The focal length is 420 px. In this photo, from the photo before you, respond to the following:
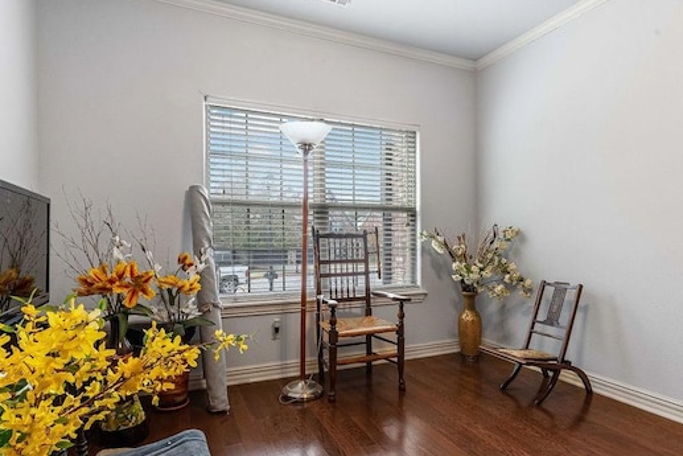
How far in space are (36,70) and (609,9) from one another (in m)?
3.68

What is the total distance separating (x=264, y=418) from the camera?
2.46 m

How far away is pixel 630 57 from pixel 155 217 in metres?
3.31

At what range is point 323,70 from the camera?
340cm

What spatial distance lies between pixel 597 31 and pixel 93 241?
3.67 metres

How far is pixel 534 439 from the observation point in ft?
6.87

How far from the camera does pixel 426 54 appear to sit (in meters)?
3.75

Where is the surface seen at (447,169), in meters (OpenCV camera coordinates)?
(0.98, -0.53, 3.84)

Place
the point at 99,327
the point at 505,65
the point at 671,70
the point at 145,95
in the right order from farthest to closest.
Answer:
the point at 505,65, the point at 145,95, the point at 671,70, the point at 99,327

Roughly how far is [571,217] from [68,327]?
3.18m

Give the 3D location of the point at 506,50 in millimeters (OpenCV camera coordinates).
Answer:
(1434, -1526, 3609)

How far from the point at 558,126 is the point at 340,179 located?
1.74 metres

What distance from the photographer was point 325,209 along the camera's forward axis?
3.47 meters

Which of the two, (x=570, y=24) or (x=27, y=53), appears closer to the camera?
(x=27, y=53)

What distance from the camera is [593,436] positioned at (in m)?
2.11

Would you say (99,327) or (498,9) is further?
(498,9)

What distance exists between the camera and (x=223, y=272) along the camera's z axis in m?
3.15

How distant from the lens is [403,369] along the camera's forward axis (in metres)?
3.01

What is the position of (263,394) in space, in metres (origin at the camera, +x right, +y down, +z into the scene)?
(-0.52, 1.13, 2.83)

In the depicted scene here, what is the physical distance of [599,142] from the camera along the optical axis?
283 centimetres

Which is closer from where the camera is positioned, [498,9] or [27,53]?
[27,53]

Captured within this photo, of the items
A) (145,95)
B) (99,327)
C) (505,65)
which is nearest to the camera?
(99,327)

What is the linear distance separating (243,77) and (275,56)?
304 mm
